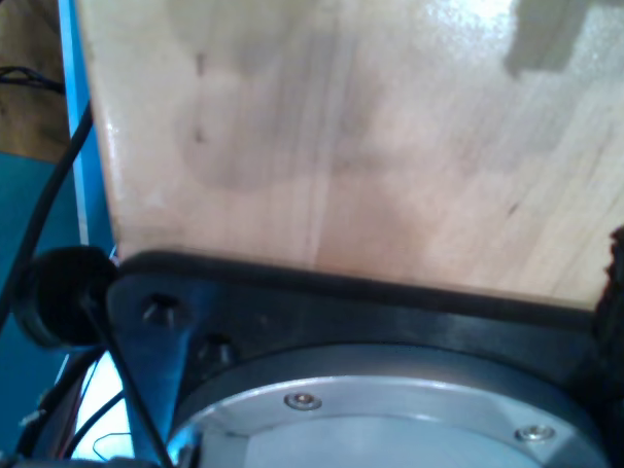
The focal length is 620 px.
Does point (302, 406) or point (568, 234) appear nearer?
point (568, 234)

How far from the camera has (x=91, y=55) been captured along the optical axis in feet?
0.340

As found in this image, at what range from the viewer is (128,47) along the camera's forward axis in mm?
102

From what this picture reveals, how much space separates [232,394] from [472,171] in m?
0.073

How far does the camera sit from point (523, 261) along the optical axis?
0.424 feet

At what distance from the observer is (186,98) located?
10.8 centimetres

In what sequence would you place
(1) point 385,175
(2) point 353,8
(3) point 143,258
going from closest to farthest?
(2) point 353,8
(1) point 385,175
(3) point 143,258

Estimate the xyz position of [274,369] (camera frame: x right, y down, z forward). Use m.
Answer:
(-0.008, 0.030, 0.138)

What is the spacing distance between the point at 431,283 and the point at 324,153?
41 mm

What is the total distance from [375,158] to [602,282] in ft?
0.188

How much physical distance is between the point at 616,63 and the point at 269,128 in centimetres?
5.6

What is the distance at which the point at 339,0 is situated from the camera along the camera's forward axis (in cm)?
9.4

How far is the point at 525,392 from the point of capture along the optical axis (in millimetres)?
137

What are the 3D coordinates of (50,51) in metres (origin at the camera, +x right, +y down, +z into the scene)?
(-0.353, -0.246, 0.850)

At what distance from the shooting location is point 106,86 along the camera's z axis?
0.107 m

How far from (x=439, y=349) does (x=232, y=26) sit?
0.262 feet

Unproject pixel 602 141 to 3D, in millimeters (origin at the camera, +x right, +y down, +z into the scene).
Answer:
(49, -16, 108)

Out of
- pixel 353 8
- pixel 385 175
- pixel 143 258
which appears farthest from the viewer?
pixel 143 258

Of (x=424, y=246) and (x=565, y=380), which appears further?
(x=565, y=380)

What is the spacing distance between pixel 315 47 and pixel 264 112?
0.015 metres

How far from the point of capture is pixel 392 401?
14.0 cm

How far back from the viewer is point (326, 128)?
0.110 m

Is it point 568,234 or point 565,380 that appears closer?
point 568,234
